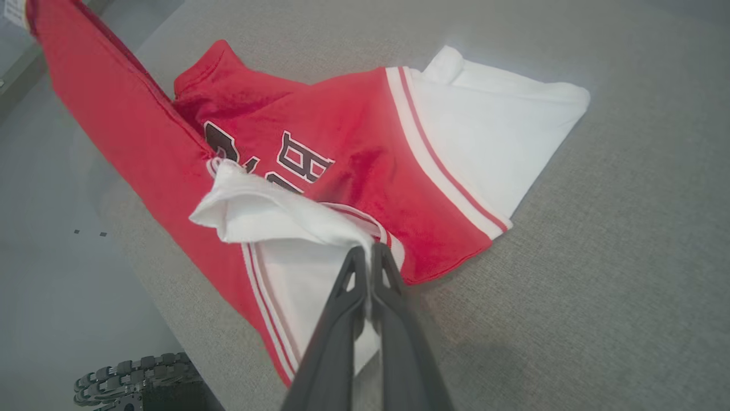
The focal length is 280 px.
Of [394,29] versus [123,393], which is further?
[123,393]

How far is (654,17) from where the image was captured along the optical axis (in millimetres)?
219

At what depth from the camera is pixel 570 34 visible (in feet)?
0.753

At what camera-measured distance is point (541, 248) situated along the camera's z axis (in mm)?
169

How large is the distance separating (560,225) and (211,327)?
271 millimetres

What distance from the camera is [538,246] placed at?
0.556ft

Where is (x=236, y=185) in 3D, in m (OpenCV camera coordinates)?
(-0.060, -0.020, 0.131)

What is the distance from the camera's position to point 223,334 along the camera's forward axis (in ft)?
0.742

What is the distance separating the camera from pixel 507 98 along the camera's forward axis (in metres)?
0.210

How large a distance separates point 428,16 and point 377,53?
0.069 metres

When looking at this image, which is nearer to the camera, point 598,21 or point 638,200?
point 638,200

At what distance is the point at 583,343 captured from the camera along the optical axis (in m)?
0.147

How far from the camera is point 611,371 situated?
0.458ft

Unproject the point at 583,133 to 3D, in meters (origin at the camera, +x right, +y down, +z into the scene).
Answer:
(0.151, -0.065, 0.189)

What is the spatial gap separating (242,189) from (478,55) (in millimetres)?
234

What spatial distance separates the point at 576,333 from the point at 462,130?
147mm

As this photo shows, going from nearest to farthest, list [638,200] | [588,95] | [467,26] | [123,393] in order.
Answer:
[638,200], [588,95], [467,26], [123,393]

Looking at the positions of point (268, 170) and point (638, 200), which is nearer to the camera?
point (638, 200)

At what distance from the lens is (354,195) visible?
20.3 centimetres

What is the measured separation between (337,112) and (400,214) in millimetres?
102

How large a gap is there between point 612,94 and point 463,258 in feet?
0.546

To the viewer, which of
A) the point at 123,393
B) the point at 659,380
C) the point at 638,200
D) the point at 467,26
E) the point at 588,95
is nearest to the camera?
the point at 659,380

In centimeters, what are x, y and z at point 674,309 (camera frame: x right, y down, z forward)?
(16.5, 4.3, 14.1)
